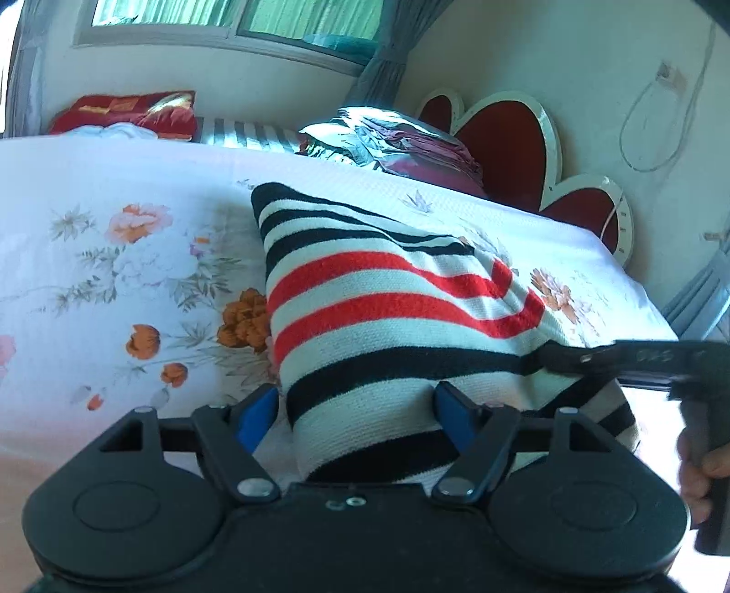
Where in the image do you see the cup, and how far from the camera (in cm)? This photo doesn't show any cup.
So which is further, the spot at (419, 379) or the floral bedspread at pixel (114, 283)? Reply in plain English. Comparing how far the spot at (419, 379) and the floral bedspread at pixel (114, 283) are from the camera, the farther is the floral bedspread at pixel (114, 283).
